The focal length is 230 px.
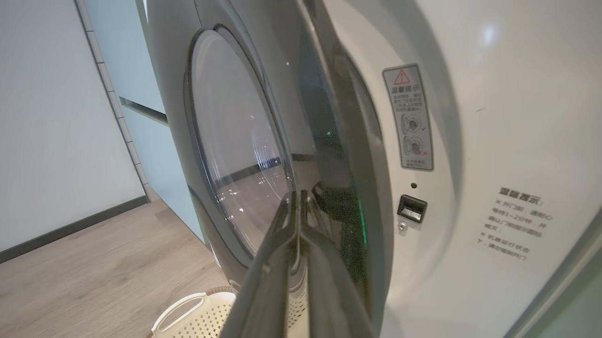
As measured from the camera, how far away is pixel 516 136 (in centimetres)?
11.5

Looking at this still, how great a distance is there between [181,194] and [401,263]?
63.4cm

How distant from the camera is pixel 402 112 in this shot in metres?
0.17

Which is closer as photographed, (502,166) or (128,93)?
(502,166)

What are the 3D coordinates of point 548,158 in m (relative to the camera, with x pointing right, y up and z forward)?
(0.126, 0.004, 0.109)

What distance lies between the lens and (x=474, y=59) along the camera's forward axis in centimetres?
11.7

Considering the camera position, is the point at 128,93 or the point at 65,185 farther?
the point at 65,185

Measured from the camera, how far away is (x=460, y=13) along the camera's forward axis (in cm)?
11.3

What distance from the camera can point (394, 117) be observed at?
17.5cm

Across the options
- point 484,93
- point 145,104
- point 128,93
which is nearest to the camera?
point 484,93

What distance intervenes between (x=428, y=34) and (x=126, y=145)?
44.48 inches

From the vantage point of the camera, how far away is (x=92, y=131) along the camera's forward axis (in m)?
0.85

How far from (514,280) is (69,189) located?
1.26 meters

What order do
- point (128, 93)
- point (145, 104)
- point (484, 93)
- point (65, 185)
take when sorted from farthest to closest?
point (65, 185) → point (128, 93) → point (145, 104) → point (484, 93)

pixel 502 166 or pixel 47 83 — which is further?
pixel 47 83

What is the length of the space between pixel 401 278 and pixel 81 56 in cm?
110.8

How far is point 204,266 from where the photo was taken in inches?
29.26

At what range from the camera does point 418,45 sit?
0.13 metres

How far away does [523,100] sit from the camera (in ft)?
0.36

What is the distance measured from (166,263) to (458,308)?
0.83 meters

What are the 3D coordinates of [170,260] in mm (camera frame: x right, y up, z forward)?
(-434, -313, 767)

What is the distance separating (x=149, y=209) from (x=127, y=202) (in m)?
0.10

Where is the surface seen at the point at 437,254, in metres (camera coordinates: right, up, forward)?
(0.111, -0.069, 0.180)
